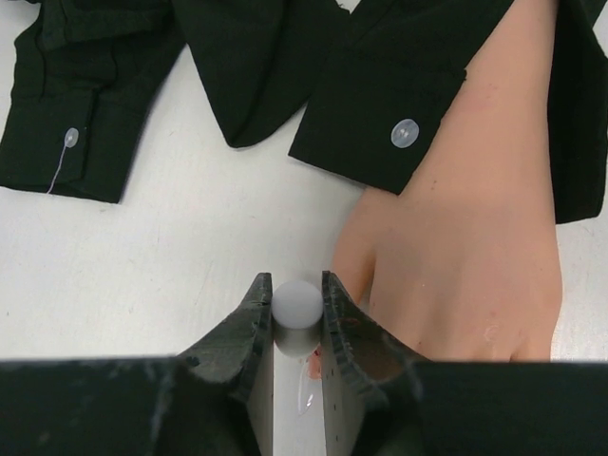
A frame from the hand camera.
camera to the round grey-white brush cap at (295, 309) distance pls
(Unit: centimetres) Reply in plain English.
About 11.6 cm.
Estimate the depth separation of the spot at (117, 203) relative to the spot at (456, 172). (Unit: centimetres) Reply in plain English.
It's 7.8 cm farther away.
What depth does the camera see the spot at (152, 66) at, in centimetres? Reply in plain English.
Approximately 23.1 cm.
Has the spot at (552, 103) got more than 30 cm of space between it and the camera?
No.
